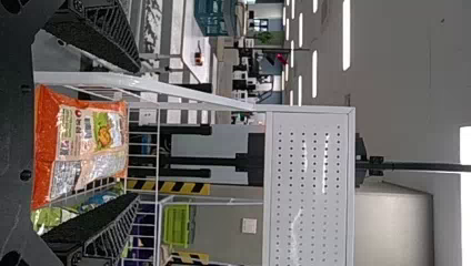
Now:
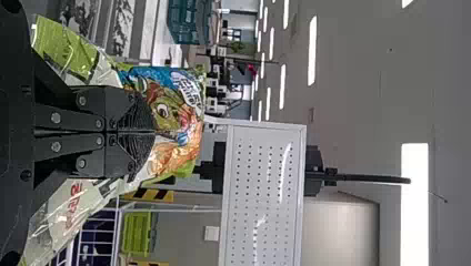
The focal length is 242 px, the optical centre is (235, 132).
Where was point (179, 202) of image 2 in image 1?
[215, 195]
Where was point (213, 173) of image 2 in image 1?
[249, 165]
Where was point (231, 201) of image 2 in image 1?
[273, 193]
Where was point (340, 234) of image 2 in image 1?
[387, 227]
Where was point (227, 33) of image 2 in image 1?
[254, 24]
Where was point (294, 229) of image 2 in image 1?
[345, 223]
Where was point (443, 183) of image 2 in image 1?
out of view
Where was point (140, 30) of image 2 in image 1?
[169, 27]
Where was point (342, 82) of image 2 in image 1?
[383, 63]
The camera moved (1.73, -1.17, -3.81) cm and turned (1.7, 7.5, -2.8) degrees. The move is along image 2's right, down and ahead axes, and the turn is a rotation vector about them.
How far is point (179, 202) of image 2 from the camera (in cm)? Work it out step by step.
Match in image 1: (215, 195)
Lens distortion: small
With the camera's turn undone = (215, 195) rotated by (-1.7, -7.5, 2.8) degrees = (179, 202)
Disparity in x = 179 - 179 = 0 px, too small to triangulate
Depth ≈ 217.3 cm
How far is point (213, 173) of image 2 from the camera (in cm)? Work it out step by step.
Match in image 1: (249, 165)
Lens distortion: small
With the camera's turn undone = (249, 165) rotated by (-1.7, -7.5, 2.8) degrees = (215, 172)
Disparity in x = 215 - 213 = 2 px, too small to triangulate
Depth ≈ 146.6 cm
